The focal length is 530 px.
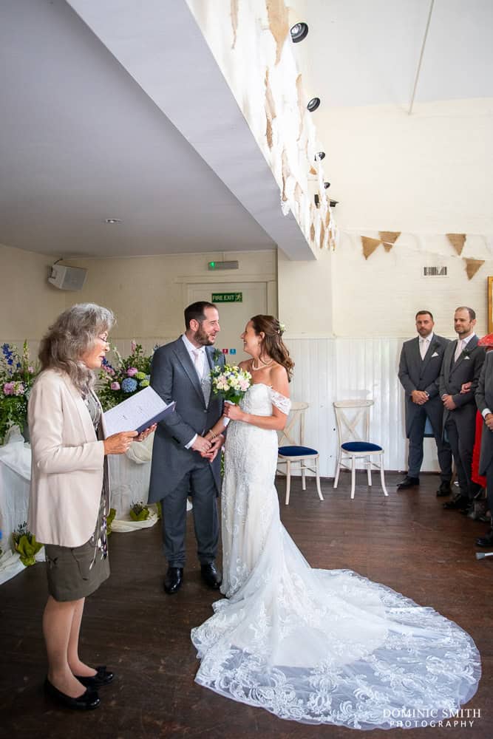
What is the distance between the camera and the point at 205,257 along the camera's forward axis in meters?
7.38

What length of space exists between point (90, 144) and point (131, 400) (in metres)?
1.86

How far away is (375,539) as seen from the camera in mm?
4387

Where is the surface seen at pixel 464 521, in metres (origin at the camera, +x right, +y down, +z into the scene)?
(2.01, 1.40, 4.87)

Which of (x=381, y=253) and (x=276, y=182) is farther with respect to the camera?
(x=381, y=253)

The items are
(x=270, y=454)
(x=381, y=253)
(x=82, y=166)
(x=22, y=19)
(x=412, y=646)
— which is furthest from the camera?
(x=381, y=253)

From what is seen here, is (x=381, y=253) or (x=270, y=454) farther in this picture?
(x=381, y=253)

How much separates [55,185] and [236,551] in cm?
316

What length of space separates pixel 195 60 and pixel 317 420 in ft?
17.3

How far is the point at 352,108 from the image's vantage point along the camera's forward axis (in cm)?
665

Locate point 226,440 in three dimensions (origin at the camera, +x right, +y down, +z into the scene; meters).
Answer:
(-0.13, 0.46, 3.41)

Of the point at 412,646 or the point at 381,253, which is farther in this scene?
the point at 381,253

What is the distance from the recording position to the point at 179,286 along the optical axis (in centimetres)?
748

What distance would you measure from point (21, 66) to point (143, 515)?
3.60m

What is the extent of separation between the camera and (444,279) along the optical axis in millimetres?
6543

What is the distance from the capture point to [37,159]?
3.66m

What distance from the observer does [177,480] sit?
11.3 feet

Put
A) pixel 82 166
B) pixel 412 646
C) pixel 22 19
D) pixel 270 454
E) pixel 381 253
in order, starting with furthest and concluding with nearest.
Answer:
pixel 381 253 → pixel 82 166 → pixel 270 454 → pixel 412 646 → pixel 22 19

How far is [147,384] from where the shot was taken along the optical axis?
4.58 m

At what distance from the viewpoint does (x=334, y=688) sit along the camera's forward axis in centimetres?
236

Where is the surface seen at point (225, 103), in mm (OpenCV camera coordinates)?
(-90, -1117, 2225)

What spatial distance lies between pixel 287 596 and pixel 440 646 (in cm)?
81

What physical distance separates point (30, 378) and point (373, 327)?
4317 millimetres
